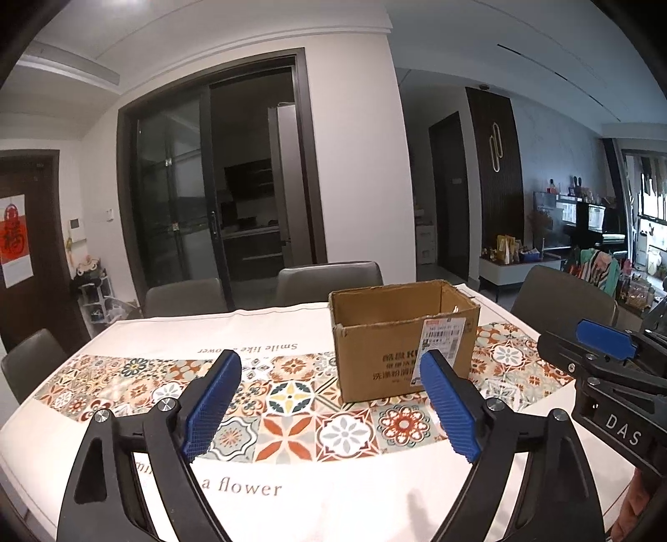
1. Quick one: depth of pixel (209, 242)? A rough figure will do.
About 67 inches from the camera.
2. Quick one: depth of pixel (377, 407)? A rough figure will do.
About 15 inches from the camera.
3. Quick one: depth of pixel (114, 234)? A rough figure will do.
About 58 inches from the camera.
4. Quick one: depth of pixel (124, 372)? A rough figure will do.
About 19 inches from the camera.
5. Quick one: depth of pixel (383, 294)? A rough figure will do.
About 19 inches from the camera.
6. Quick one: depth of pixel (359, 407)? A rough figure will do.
About 15 inches from the camera.
